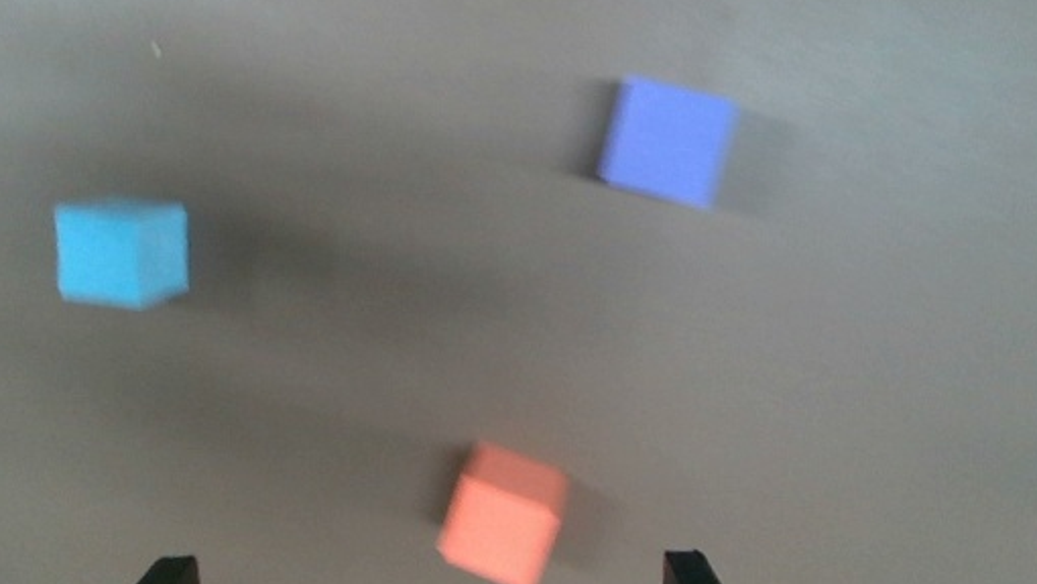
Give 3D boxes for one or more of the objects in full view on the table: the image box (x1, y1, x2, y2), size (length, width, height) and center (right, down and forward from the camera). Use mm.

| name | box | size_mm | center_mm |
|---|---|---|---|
| light blue cube | [55, 197, 189, 309] | [67, 63, 61] | [-270, -30, 533] |

